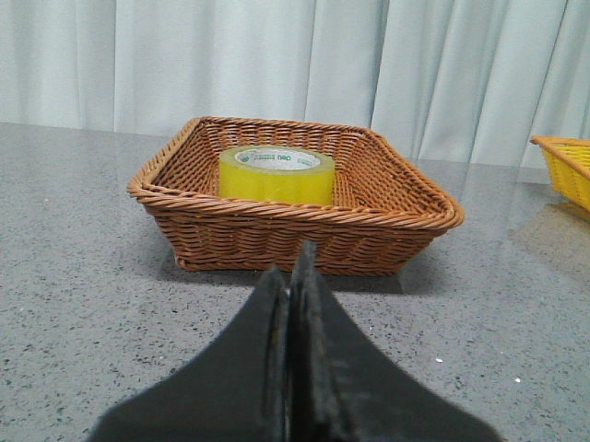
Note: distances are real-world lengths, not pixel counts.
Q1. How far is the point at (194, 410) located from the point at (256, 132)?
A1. They're about 56.6 cm apart.

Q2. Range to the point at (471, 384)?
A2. I'd say 25.3 cm.

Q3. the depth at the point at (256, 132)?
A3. The depth is 60.8 cm.

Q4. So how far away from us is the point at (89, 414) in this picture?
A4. Close to 20.8 cm.

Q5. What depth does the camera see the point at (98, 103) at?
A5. That's 75.1 cm.

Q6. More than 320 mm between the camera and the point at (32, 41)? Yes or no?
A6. yes

